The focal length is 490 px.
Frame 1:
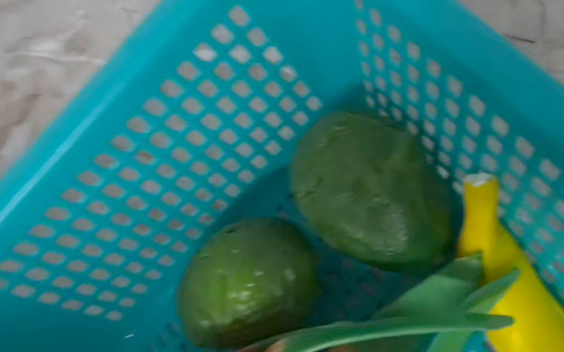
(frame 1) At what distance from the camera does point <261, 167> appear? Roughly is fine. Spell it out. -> Two hundred seventy-eight millimetres
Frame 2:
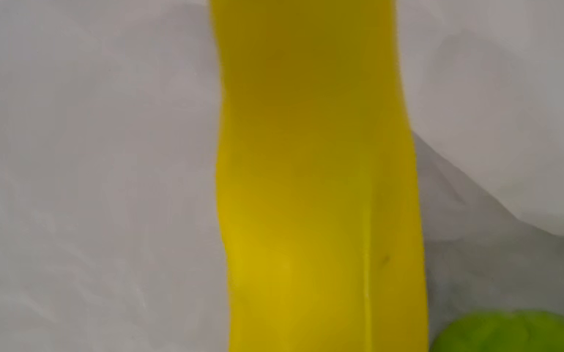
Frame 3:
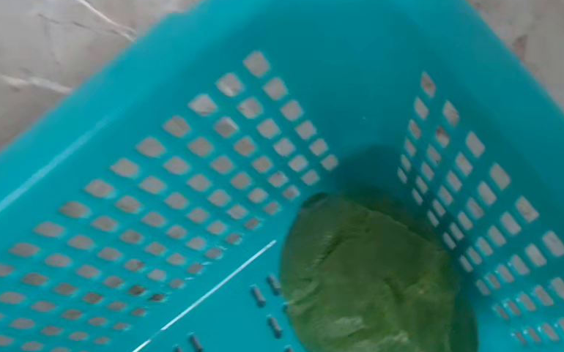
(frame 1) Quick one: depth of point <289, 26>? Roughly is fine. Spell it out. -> Two hundred thirty-six millimetres
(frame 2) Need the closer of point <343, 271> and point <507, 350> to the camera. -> Point <343, 271>
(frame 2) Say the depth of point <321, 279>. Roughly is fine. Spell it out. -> Sixty-seven millimetres
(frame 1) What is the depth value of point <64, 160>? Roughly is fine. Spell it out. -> Two hundred twenty-one millimetres
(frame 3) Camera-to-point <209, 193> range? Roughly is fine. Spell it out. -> One hundred ninety-two millimetres
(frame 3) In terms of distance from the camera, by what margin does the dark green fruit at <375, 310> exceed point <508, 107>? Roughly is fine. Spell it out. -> Forty-three millimetres
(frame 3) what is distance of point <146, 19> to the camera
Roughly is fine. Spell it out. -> Two hundred eighty-five millimetres
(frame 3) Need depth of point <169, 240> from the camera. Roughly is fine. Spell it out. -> Two hundred millimetres
